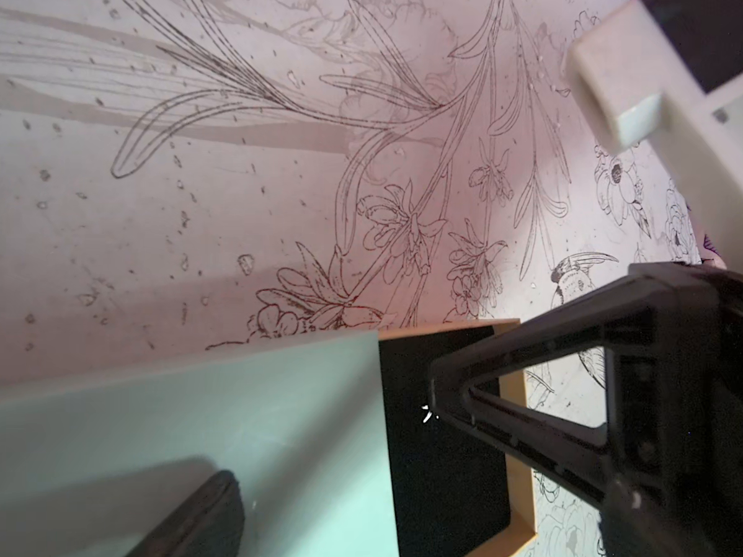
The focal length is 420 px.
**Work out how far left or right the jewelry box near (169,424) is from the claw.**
5.5cm to the left

